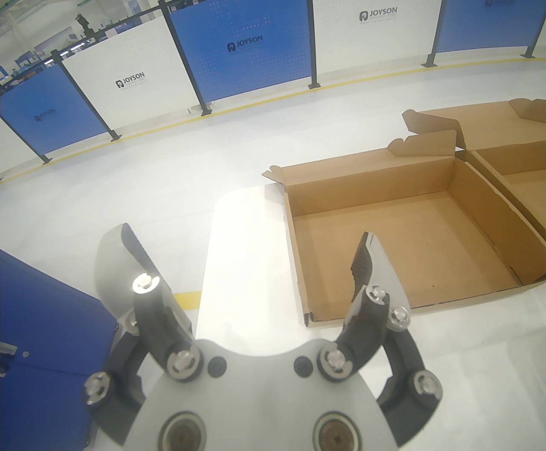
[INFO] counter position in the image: (238, 265)
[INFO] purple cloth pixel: no purple cloth in view
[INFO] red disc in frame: no
